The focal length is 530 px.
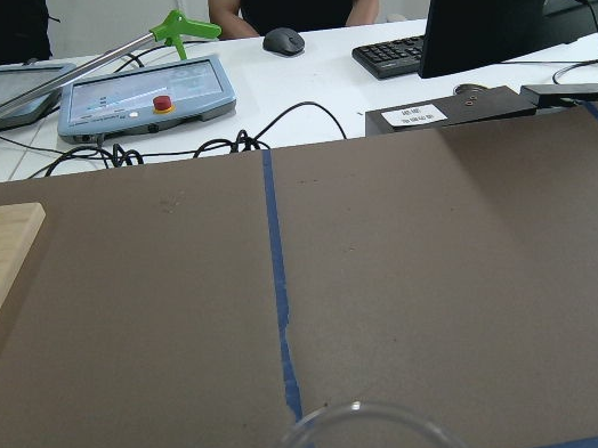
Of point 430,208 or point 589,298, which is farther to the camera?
point 430,208

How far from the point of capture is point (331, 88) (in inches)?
38.20

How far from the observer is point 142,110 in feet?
2.917

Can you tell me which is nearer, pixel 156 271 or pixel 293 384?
pixel 293 384

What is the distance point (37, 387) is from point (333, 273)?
239 millimetres

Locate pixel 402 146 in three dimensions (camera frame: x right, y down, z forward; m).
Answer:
(0.119, -0.090, 0.603)

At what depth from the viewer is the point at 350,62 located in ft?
3.477

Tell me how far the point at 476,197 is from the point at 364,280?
161 millimetres

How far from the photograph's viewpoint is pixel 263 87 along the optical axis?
39.21 inches

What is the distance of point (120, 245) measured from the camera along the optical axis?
50.3cm

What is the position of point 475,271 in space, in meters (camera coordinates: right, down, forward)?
(0.148, 0.040, 0.441)

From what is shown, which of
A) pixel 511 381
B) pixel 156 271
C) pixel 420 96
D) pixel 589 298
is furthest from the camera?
pixel 420 96

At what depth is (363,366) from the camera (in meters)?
0.378

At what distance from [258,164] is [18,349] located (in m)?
0.296

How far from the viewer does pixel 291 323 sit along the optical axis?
0.414 m

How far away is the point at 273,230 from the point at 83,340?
18.6 centimetres

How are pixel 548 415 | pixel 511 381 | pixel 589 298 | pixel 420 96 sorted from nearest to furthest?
pixel 548 415
pixel 511 381
pixel 589 298
pixel 420 96

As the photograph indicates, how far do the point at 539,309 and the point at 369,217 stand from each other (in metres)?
0.173

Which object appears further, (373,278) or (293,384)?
(373,278)

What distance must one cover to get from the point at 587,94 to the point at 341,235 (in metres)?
0.552

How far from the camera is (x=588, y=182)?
20.62 inches

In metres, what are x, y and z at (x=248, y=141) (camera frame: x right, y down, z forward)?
(-0.067, -0.109, 0.696)

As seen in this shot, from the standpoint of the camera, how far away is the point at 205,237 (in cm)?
50.3
